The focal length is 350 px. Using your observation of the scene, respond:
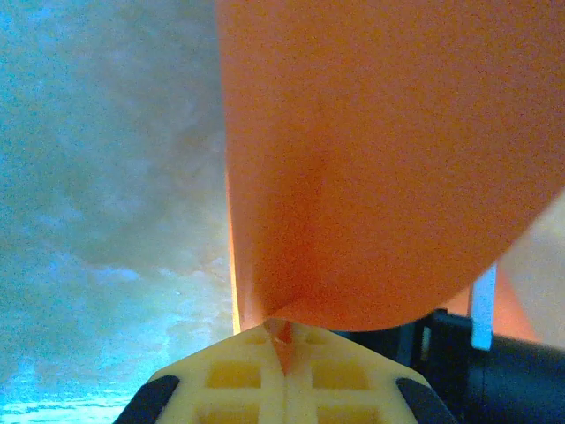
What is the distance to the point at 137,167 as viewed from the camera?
0.156 m

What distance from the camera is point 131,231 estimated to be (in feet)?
0.507

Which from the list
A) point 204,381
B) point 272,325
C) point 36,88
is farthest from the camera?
point 36,88

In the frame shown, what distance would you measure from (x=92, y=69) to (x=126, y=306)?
0.343ft

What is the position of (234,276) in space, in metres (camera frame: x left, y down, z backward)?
(0.024, 0.032, -0.174)

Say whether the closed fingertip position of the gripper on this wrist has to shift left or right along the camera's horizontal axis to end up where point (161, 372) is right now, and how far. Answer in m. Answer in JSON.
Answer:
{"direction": "left", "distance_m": 0.024}

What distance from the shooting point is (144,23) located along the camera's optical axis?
6.18 inches

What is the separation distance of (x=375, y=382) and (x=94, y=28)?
171mm

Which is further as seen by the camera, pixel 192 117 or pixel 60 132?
pixel 192 117

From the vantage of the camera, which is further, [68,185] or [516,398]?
[68,185]

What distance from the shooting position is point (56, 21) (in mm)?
143

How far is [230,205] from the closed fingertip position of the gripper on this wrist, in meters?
0.089

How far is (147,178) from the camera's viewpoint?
0.158 meters

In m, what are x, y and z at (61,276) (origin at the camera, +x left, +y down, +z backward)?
(0.092, 0.027, -0.143)

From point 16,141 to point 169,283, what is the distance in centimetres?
8.5

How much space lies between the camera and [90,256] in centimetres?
14.8

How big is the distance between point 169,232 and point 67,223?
0.041m

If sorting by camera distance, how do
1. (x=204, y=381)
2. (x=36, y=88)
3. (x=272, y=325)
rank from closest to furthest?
(x=204, y=381) → (x=272, y=325) → (x=36, y=88)

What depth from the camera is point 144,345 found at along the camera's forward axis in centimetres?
15.6

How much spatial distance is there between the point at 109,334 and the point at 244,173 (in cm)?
9.4

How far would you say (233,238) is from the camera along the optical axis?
6.81 inches

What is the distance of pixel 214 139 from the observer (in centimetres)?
17.0

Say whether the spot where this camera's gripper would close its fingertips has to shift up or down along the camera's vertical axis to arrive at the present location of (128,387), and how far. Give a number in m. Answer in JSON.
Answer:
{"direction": "down", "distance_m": 0.049}

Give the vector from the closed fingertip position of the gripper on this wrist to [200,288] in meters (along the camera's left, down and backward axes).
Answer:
(0.040, 0.007, -0.072)

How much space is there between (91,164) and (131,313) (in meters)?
0.067

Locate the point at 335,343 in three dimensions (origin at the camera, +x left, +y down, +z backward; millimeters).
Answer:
(-12, 29, -77)

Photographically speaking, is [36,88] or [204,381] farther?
[36,88]
